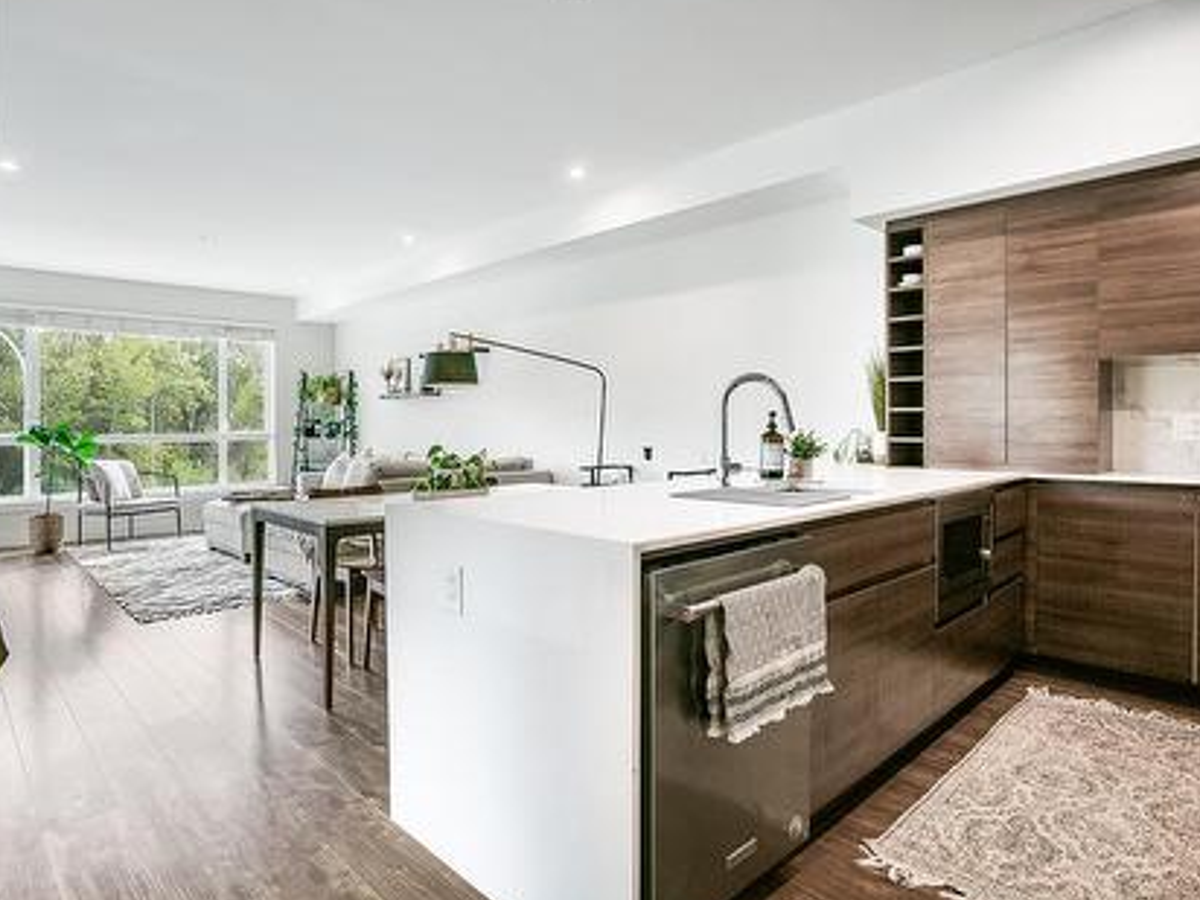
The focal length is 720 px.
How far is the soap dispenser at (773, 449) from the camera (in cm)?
255.3
